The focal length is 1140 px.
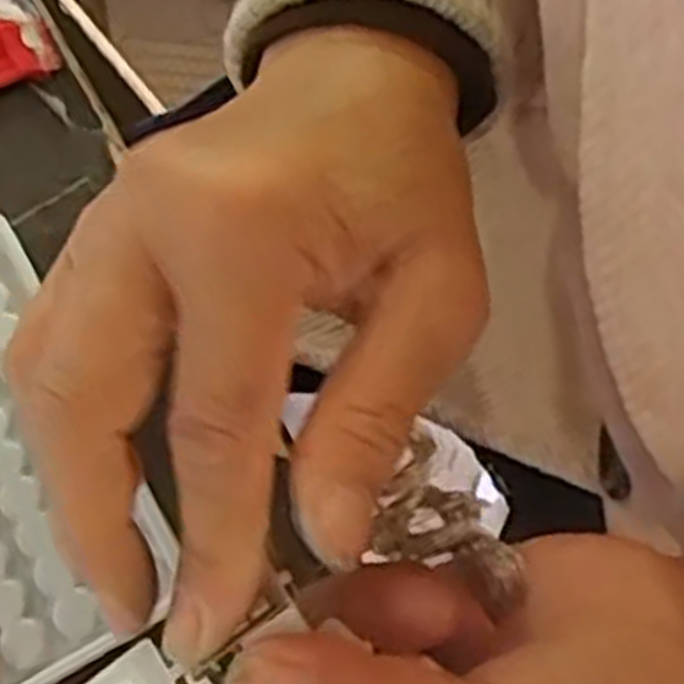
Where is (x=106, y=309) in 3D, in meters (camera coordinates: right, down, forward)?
(-0.045, -0.006, 0.217)

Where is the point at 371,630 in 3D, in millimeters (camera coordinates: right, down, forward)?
(6, 61, 249)

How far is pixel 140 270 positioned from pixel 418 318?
2.21 inches

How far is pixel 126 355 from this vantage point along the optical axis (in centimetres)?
21.9

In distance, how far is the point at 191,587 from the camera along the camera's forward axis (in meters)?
0.225

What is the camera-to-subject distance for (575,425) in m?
0.393

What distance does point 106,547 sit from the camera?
0.224 metres

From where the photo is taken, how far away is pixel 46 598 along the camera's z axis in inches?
12.27

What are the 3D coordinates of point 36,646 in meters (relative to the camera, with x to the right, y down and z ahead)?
(-0.082, 0.081, 0.309)

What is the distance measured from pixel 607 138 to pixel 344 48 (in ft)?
0.225

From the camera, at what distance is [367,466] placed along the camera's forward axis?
0.730 ft

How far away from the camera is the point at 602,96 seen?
229 millimetres

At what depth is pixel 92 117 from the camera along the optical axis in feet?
1.250

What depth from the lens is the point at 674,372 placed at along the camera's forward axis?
0.819 ft
